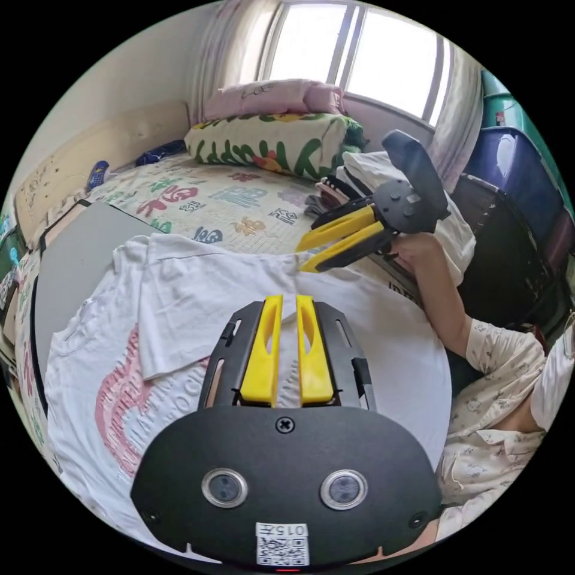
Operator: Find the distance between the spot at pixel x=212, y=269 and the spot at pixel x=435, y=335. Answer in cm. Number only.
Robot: 44.5
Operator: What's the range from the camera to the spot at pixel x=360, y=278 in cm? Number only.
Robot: 31.4
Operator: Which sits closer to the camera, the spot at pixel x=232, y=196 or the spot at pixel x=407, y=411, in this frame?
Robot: spot at pixel x=407, y=411
